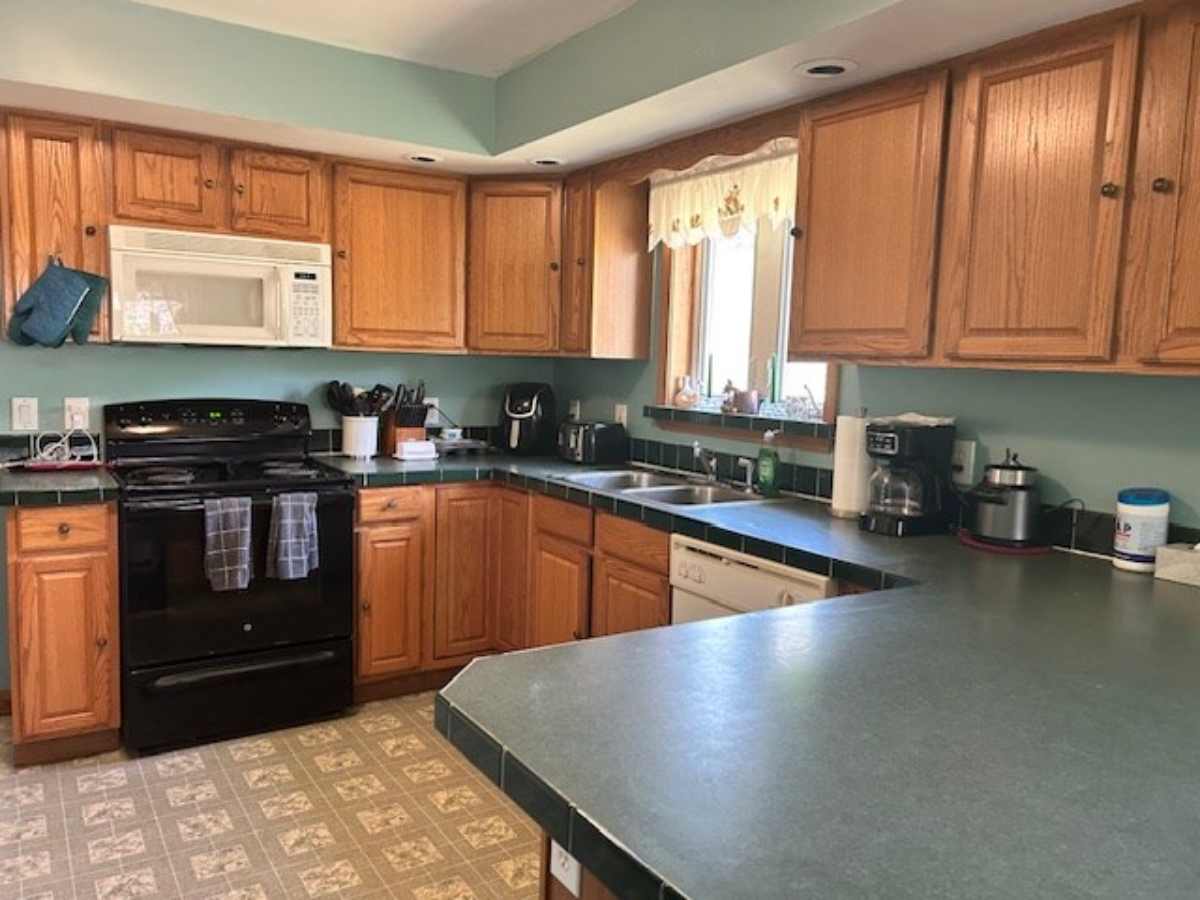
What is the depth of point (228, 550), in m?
2.98
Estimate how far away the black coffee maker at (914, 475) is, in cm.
245.3
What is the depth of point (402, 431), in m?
3.87
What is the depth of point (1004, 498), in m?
2.26
